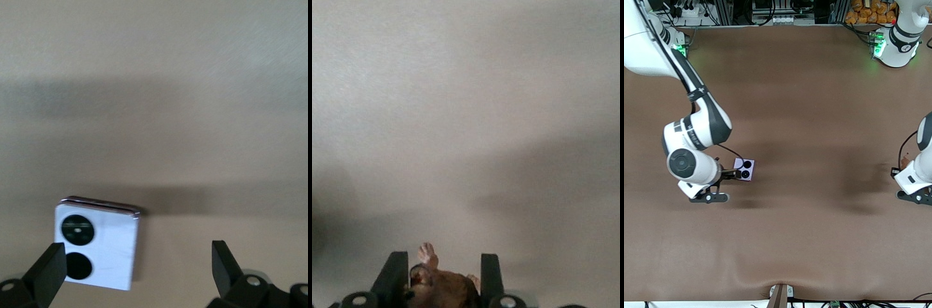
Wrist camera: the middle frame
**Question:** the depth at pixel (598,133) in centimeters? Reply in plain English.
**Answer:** Around 23.6cm.

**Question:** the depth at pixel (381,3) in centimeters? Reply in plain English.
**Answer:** Around 22.4cm.

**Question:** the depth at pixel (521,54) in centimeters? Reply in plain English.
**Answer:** Around 22.6cm.

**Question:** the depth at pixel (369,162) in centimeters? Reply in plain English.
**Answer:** Around 25.4cm.

